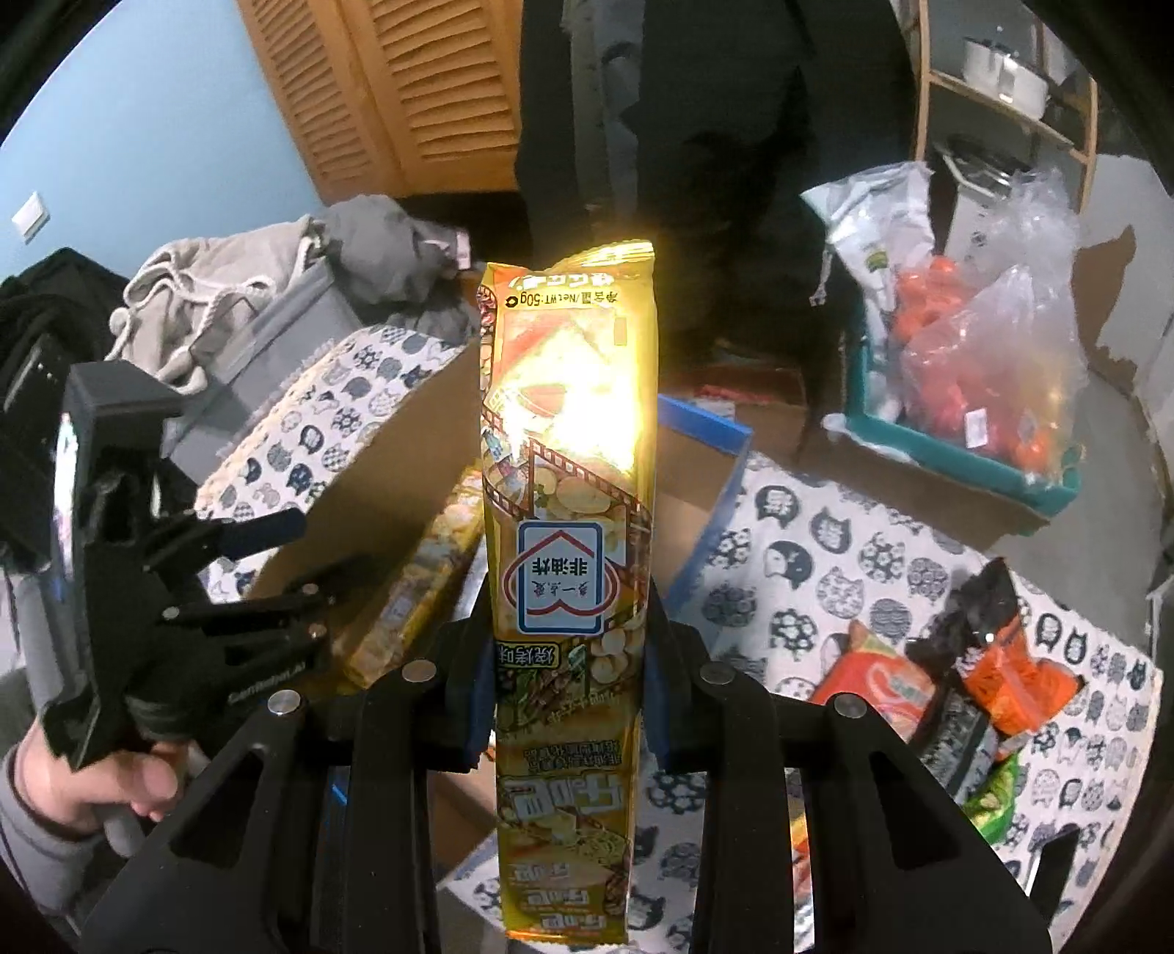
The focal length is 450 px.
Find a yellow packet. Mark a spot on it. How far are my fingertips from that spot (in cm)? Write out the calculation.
Where the fingertips would meet: at (571, 599), depth ≈ 12.9 cm
Yellow packet: at (569, 343), depth ≈ 9.5 cm
Ahead = object depth - fingertip depth = 9.5 - 12.9 = -3.4 cm
Right of the fingertips ≈ -0.1 cm
Down from the fingertips ≈ -6.5 cm
Total distance = √(ahead² + right² + down²) = √((-3.4)² + (-0.1)² + (-6.5)²) = 7.3 cm
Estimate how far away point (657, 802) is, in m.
0.225
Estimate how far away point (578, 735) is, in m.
0.093
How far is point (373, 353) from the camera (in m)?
0.539
